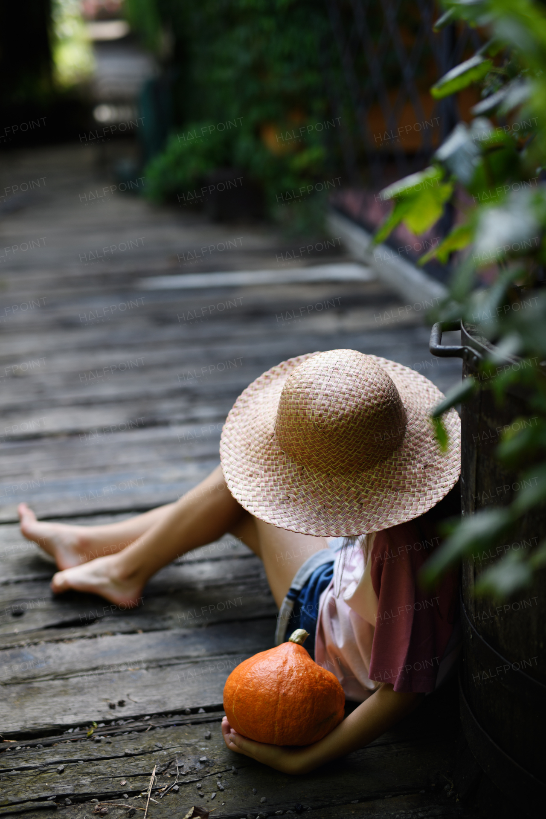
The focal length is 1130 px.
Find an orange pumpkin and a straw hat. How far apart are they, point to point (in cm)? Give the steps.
Orange pumpkin: pixel (283, 696), depth ~ 155.3 cm
Straw hat: pixel (338, 445), depth ~ 152.6 cm
Gap in the image plane ~ 35.3 cm
Depth gap = 155.3 - 152.6 = 2.7 cm
Distance = sqrt(gap in the image plane**2 + depth gap**2) = sqrt(35.3**2 + 2.7**2) = 35.4 cm
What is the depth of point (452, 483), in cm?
153.3
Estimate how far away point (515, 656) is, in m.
1.376
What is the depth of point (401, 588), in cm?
151.2
